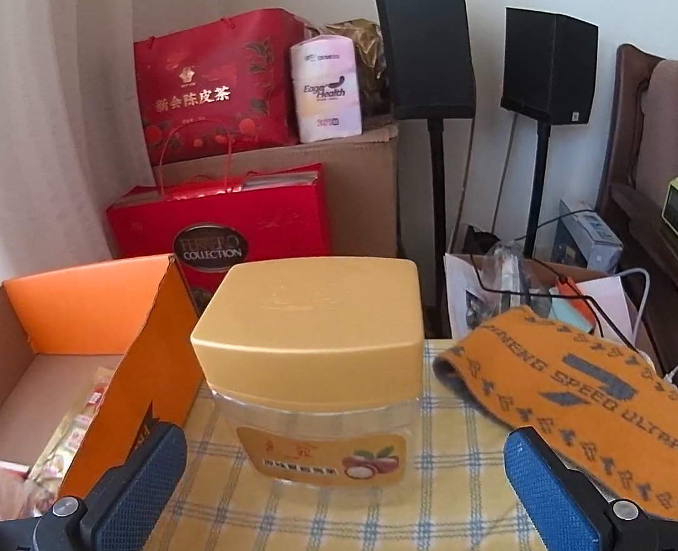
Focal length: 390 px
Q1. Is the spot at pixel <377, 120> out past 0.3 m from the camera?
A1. yes

